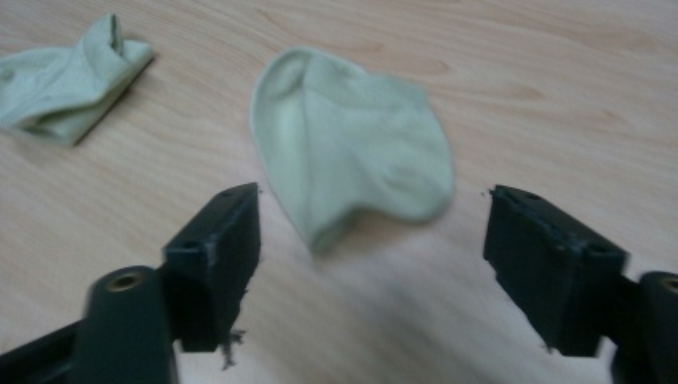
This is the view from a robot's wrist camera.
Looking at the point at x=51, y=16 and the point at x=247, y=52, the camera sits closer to the point at x=247, y=52.
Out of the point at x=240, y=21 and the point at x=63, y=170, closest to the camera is the point at x=63, y=170.
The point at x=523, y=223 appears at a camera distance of 8 centimetres.
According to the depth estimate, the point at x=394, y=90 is 19 centimetres from the camera.
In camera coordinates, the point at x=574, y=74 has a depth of 19 centimetres.
